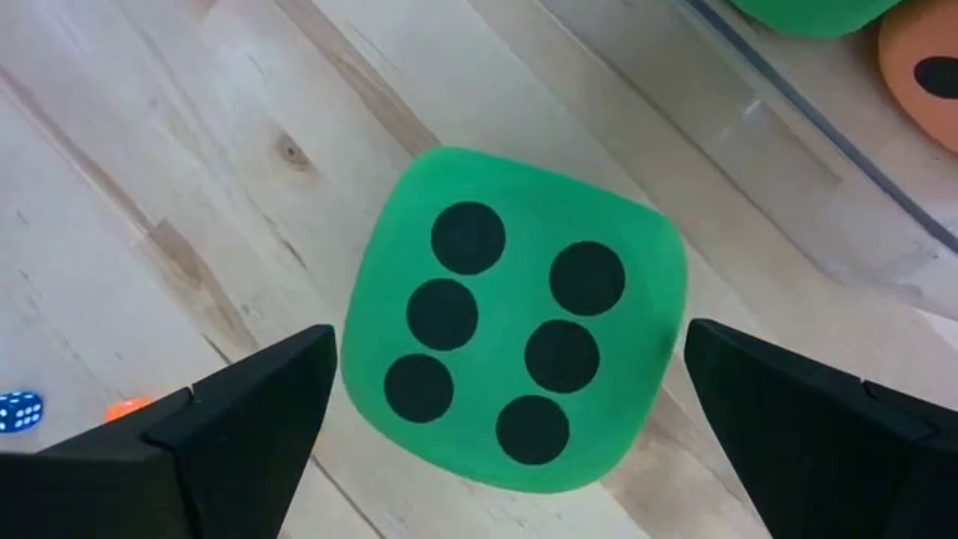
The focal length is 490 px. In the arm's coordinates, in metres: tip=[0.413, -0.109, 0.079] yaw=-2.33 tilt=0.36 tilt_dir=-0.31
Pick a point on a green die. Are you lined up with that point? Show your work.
Green die: pixel (509, 324)
Where the gripper would land: (523, 348)
Gap right in the picture ≈ -0.003 m
Gap up in the picture ≈ 0.006 m
Picture right, in the arm's axes = (cos(yaw), sin(yaw)) = (cos(-2.33), sin(-2.33)) = (-0.688, -0.725)
Picture up, in the arm's axes = (-sin(yaw), cos(yaw)) = (0.725, -0.688)
Move = gap right * picture right + gap up * picture up = -0.003 * (-0.688, -0.725) + 0.006 * (0.725, -0.688) = (0.006, -0.002) m
Goal = tip + move = (0.413, -0.109) + (0.006, -0.002) = (0.419, -0.111) m
Length of the move = sqrt(0.006^2 + (-0.002)^2) = 0.006 m
Lined up (within 0.02 m)? 0.006 < 0.02, so yes
